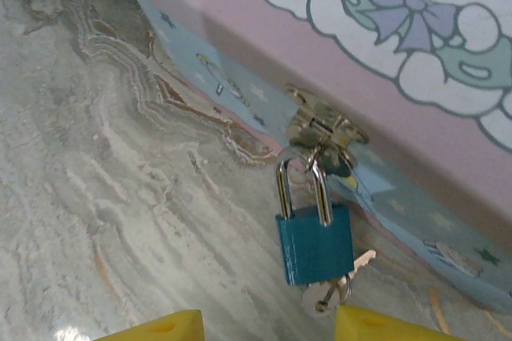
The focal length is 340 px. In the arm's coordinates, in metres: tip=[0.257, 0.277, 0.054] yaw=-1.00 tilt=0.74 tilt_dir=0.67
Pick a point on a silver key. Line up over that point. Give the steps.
Silver key: pixel (332, 291)
Spot straight below the gripper: (278, 316)
Error right in the image ≈ 0.020 m
Error up in the image ≈ 0.009 m
Image right, in the arm's axes = (cos(yaw), sin(yaw)) = (cos(-1.00), sin(-1.00)) = (0.540, -0.841)
Image up, in the arm's axes = (-sin(yaw), cos(yaw)) = (0.841, 0.540)
Move = error right × image right + error up × image up = 0.020 × (0.540, -0.841) + 0.009 × (0.841, 0.540) = (0.018, -0.012) m
Target = tip + move = (0.257, 0.277) + (0.018, -0.012) = (0.275, 0.265) m
Distance to move = √(0.018² + (-0.012)²) = 0.022 m
Already lined up (within 0.02 m)? 0.022 ≥ 0.02, so no
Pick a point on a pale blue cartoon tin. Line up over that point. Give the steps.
Pale blue cartoon tin: pixel (439, 64)
Spot straight below the gripper: (278, 316)
Error right in the image ≈ 0.036 m
Error up in the image ≈ 0.049 m
Image right, in the arm's axes = (cos(yaw), sin(yaw)) = (cos(-1.00), sin(-1.00)) = (0.540, -0.841)
Image up, in the arm's axes = (-sin(yaw), cos(yaw)) = (0.841, 0.540)
Move = error right × image right + error up × image up = 0.036 × (0.540, -0.841) + 0.049 × (0.841, 0.540) = (0.061, -0.004) m
Target = tip + move = (0.257, 0.277) + (0.061, -0.004) = (0.318, 0.273) m
Distance to move = √(0.061² + (-0.004)²) = 0.061 m
Already lined up (within 0.02 m)? 0.061 ≥ 0.02, so no
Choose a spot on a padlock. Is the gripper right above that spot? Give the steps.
Padlock: pixel (315, 245)
Spot straight below the gripper: (278, 316)
Error right in the image ≈ 0.014 m
Error up in the image ≈ 0.024 m
Image right, in the arm's axes = (cos(yaw), sin(yaw)) = (cos(-1.00), sin(-1.00)) = (0.540, -0.841)
Image up, in the arm's axes = (-sin(yaw), cos(yaw)) = (0.841, 0.540)
Move = error right × image right + error up × image up = 0.014 × (0.540, -0.841) + 0.024 × (0.841, 0.540) = (0.028, 0.001) m
Target = tip + move = (0.257, 0.277) + (0.028, 0.001) = (0.285, 0.278) m
Distance to move = √(0.028² + 0.001²) = 0.028 m
Lined up (within 0.02 m)? 0.028 ≥ 0.02, so no
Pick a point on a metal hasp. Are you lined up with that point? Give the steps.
Metal hasp: pixel (324, 132)
Spot straight below the gripper: (278, 316)
Error right in the image ≈ 0.016 m
Error up in the image ≈ 0.047 m
Image right, in the arm's axes = (cos(yaw), sin(yaw)) = (cos(-1.00), sin(-1.00)) = (0.540, -0.841)
Image up, in the arm's axes = (-sin(yaw), cos(yaw)) = (0.841, 0.540)
Move = error right × image right + error up × image up = 0.016 × (0.540, -0.841) + 0.047 × (0.841, 0.540) = (0.048, 0.012) m
Target = tip + move = (0.257, 0.277) + (0.048, 0.012) = (0.305, 0.289) m
Distance to move = √(0.048² + 0.012²) = 0.049 m
Lined up (within 0.02 m)? 0.049 ≥ 0.02, so no
